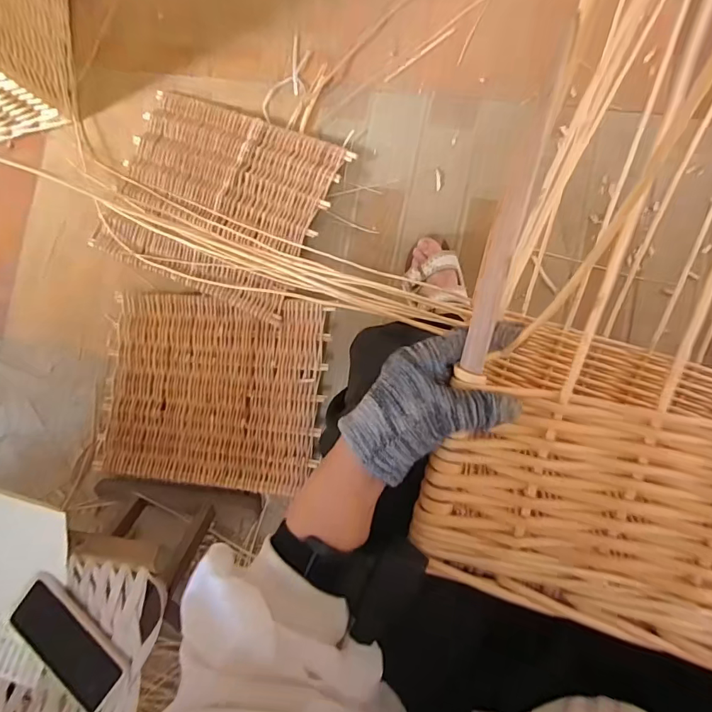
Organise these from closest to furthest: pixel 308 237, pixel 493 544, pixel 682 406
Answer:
pixel 493 544
pixel 682 406
pixel 308 237

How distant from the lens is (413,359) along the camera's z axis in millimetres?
321

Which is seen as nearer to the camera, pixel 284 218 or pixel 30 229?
pixel 284 218

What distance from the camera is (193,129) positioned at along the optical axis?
894 millimetres

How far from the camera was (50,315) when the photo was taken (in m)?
0.94

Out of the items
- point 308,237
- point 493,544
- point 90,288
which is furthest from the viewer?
point 90,288

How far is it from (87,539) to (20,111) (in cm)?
85.5

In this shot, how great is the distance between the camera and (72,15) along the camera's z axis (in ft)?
3.15

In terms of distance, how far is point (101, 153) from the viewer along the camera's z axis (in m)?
0.94

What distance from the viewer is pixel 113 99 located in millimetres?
946

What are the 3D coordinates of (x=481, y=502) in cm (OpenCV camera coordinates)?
(8.9, 10.4, 32.4)

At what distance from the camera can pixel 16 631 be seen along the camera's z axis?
565 mm

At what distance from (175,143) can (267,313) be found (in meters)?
0.38

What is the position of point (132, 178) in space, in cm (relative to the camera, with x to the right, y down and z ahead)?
(-43.0, -34.1, 91.7)

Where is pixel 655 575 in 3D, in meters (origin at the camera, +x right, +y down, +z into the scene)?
(0.204, 0.150, 0.309)

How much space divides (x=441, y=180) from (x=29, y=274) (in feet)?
2.77

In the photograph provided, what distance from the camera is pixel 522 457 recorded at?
12.33 inches

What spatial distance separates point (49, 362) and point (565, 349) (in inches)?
36.75

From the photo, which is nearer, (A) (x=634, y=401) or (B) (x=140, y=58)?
(A) (x=634, y=401)

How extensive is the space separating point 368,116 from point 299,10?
0.24m

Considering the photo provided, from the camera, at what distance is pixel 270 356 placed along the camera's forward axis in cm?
83.0

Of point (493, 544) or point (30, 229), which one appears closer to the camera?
point (493, 544)

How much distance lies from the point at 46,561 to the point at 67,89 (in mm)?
882
